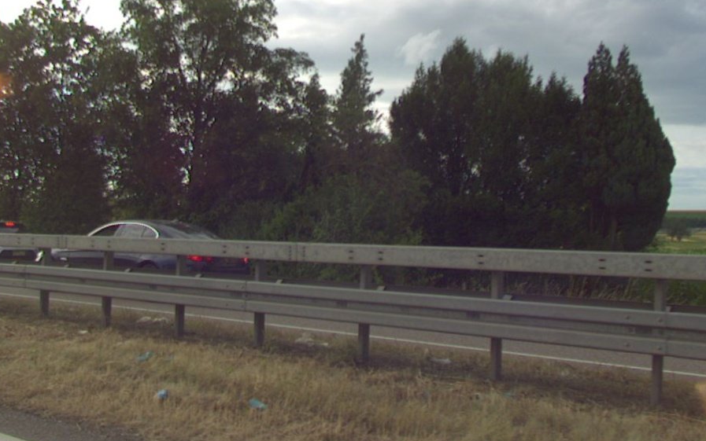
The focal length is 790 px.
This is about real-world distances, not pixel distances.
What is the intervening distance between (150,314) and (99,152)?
22133 mm

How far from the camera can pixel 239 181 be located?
2604 centimetres

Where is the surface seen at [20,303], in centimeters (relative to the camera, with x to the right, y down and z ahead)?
(-536, 131, 1221)

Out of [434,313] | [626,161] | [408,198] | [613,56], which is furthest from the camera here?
[613,56]

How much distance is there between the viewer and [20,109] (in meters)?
29.4

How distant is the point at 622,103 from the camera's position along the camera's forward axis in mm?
25492

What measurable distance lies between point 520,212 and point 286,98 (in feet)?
28.4

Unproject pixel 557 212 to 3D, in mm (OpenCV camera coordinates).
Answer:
(6313, -261, 25424)

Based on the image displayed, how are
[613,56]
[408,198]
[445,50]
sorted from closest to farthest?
[408,198], [613,56], [445,50]

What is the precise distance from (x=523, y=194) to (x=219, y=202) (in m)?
10.0

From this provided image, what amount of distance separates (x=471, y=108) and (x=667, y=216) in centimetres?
688

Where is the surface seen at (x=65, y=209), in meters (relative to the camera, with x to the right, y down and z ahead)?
(-11.64, -0.42, 30.76)

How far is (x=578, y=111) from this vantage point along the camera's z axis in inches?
1051

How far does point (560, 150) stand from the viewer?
2641 cm

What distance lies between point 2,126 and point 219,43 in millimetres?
12127

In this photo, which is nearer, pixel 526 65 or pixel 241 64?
pixel 241 64

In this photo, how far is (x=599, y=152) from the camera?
2566cm

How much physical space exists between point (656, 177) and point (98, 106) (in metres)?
18.5

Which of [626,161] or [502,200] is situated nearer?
[626,161]

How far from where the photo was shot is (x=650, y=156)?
2451 centimetres

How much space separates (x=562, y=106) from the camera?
87.7 ft

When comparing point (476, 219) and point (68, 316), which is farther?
point (476, 219)

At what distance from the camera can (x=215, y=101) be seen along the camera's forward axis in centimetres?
2574
